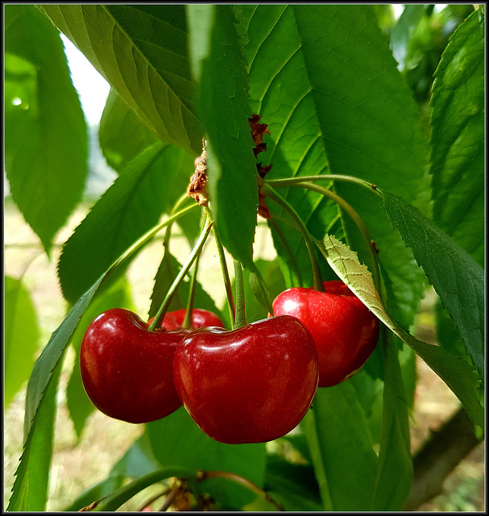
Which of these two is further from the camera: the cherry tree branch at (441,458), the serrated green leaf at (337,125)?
cherry tree branch
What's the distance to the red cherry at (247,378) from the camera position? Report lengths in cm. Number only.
13.5
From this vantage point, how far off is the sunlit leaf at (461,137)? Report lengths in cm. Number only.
17.4
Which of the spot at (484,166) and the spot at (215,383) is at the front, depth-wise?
spot at (215,383)
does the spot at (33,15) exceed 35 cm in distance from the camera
No.
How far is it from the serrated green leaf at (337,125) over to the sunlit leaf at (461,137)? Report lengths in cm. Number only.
2.8
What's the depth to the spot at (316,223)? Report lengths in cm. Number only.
18.9
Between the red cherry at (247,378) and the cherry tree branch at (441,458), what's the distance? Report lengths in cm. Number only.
12.0
